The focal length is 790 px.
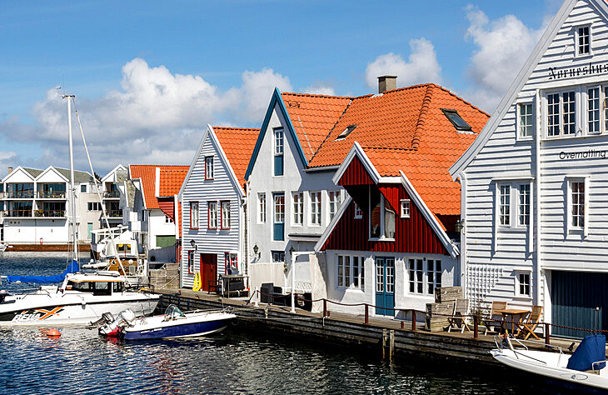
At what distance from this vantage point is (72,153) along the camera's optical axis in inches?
2822

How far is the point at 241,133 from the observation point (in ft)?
185

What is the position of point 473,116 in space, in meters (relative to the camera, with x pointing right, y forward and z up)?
(9.75, 45.55, 4.67)

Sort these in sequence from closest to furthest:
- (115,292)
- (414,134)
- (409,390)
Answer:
(409,390)
(414,134)
(115,292)

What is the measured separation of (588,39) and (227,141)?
29.7 metres

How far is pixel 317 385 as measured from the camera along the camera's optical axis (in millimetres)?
30194

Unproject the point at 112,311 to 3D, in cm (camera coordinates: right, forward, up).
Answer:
(-1165, 4807, -693)

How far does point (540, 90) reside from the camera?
1238 inches

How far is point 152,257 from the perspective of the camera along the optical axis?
6973 centimetres

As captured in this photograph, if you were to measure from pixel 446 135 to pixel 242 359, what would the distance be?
53.4 feet

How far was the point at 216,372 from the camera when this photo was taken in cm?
3333

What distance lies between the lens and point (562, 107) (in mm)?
30835

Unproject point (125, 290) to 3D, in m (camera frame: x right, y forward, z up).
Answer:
(-11.44, 50.53, -5.95)

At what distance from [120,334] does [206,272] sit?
44.4 ft

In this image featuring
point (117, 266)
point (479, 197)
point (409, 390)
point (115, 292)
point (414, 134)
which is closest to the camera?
point (409, 390)

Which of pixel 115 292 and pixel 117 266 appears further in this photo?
pixel 117 266

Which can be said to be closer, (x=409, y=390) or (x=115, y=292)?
(x=409, y=390)

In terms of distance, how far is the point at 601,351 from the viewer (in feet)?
85.1

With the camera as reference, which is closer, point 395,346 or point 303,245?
point 395,346

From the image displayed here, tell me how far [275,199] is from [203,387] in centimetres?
2017

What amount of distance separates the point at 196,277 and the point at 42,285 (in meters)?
13.1

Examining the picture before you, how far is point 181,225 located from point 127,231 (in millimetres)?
21259

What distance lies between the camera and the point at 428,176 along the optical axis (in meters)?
38.4
